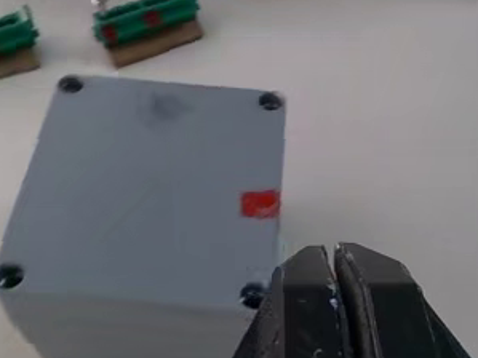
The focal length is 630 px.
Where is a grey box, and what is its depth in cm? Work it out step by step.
Pixel: (141, 227)
Edges: (11, 219), (277, 238)
Size in pixels = √((277 - 11)² + (238 - 219)²) = 267 px
True size ≈ 7.0 cm
Distance = focal length · true size / size in pixels = 630 · 7.0 / 267 = 16.5 cm
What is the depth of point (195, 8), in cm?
28.2
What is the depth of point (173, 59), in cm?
27.9
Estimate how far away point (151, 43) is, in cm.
27.8
